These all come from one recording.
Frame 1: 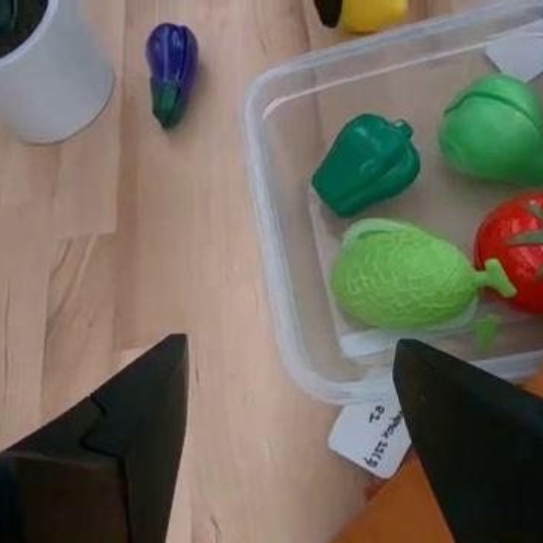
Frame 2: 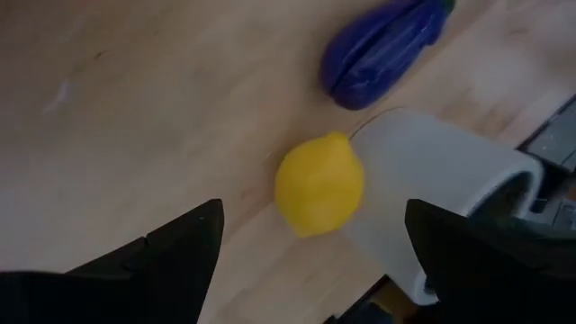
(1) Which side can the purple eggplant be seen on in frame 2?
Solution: Right.
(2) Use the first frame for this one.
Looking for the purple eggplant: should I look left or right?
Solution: Left.
